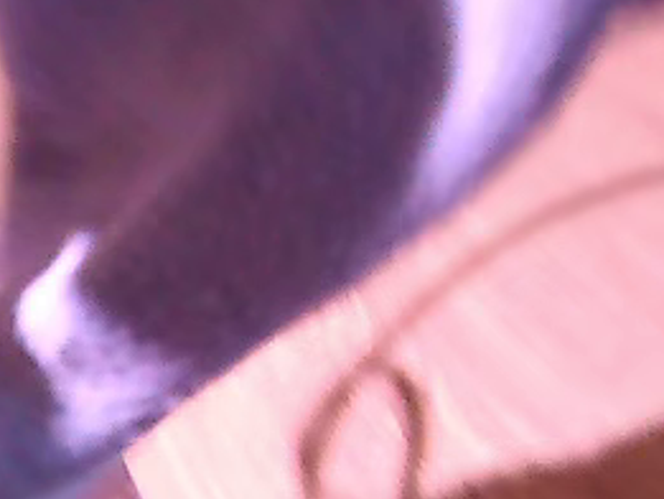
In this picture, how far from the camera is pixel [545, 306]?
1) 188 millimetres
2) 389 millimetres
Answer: 2)
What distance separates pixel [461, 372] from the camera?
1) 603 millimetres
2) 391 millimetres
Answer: 2)
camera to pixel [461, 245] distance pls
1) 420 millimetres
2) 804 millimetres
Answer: 1)
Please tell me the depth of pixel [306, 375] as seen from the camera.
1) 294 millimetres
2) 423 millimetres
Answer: 2)
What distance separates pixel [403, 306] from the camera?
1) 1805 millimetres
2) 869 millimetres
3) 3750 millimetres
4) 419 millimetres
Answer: 4)
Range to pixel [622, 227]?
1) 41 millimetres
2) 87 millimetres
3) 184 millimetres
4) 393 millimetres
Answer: 4)
